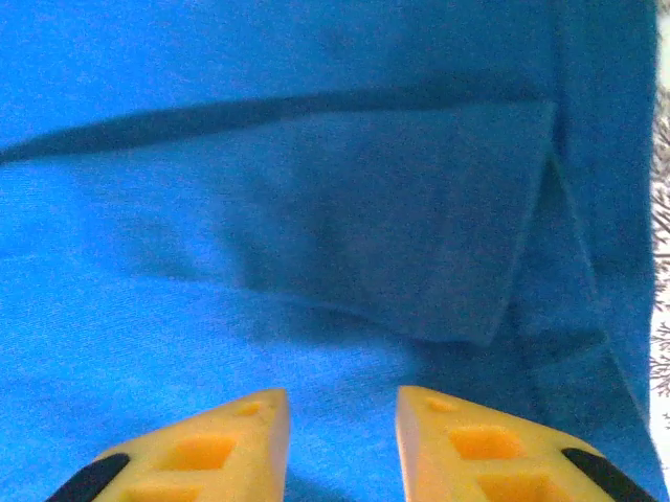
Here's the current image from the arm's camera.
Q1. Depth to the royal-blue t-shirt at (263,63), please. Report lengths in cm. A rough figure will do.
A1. 10 cm

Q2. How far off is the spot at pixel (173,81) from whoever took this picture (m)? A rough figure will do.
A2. 0.11 m

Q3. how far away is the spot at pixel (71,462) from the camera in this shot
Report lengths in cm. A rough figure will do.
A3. 13 cm

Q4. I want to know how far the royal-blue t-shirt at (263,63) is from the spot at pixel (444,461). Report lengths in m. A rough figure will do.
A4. 0.10 m

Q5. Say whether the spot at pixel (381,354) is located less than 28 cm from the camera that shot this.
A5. yes

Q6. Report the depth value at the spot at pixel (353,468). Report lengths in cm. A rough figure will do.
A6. 12 cm

